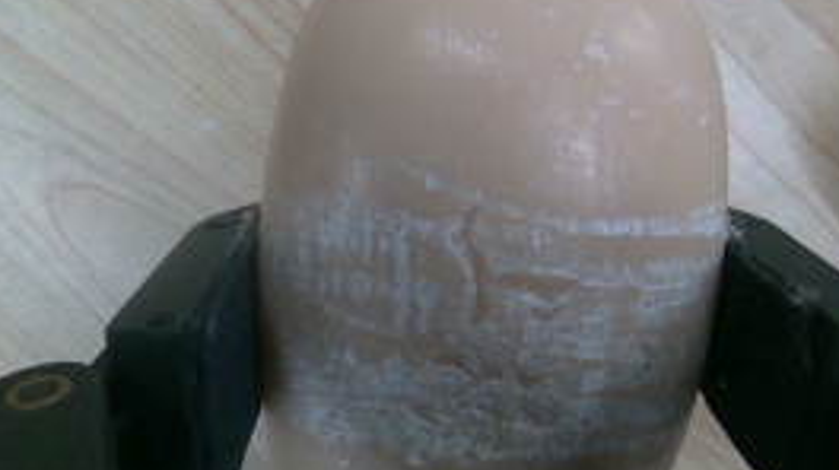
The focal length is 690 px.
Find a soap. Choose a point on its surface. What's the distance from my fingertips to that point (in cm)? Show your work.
Where the fingertips would meet: at (492, 271), depth ≈ 11.2 cm
Soap: at (497, 208), depth ≈ 6.7 cm
Forward = object depth - fingertip depth = 6.7 - 11.2 = -4.5 cm
Right of the fingertips ≈ -0.3 cm
Down from the fingertips ≈ -0.9 cm
Distance = √(forward² + right² + down²) = √((-4.5)² + (-0.3)² + (-0.9)²) = 4.6 cm
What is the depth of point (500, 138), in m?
0.066
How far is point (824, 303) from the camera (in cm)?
7.1
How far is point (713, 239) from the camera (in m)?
0.079
